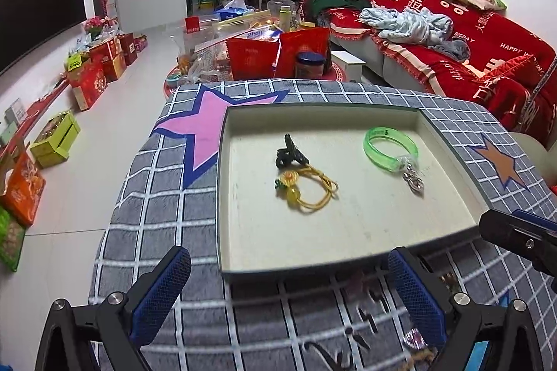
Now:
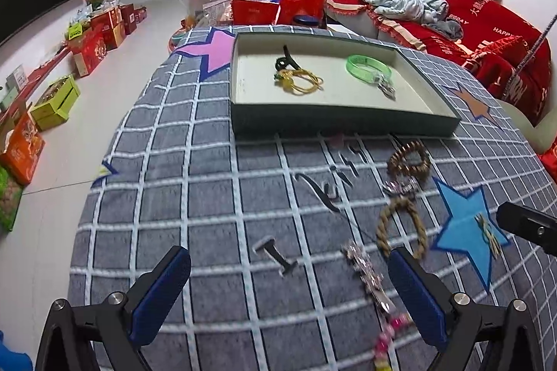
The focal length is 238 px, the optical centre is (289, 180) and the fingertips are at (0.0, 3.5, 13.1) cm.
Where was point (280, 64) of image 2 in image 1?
[282, 160]
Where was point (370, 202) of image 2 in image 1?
[387, 362]
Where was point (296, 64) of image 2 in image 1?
[302, 158]
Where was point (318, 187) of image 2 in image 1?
[330, 357]
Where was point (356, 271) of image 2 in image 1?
out of view
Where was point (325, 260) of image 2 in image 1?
out of view
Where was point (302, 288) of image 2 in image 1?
out of view
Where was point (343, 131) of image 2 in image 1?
[362, 269]
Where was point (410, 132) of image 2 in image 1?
[439, 247]
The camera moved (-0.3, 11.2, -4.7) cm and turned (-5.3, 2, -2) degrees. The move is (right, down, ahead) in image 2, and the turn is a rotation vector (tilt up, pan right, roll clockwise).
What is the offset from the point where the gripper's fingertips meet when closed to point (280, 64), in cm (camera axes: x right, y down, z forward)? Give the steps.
Match in image 1: (282, 160)
Lens distortion: too large to triangulate
Depth by eye ≈ 29.7 cm
Right of the camera ≈ -1.1 cm
Down from the camera ≈ -15.8 cm
From the fingertips = (right, down, depth) − fingertips = (-1.1, -15.8, 29.7) − (0.0, 3.5, 13.1) = (-1.1, -19.3, 16.6) cm
Between the fingers? no
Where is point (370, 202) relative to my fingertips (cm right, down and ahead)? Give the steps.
Match in image 1: (387, 362)
Lens distortion: too large to triangulate
Depth by eye ≈ 19.5 cm
Right of the camera ≈ 7.0 cm
Down from the camera ≈ 1.9 cm
From the fingertips = (right, down, depth) − fingertips = (7.0, 1.9, 19.5) − (0.0, 3.5, 13.1) = (7.0, -1.6, 6.4) cm
Between the fingers? no
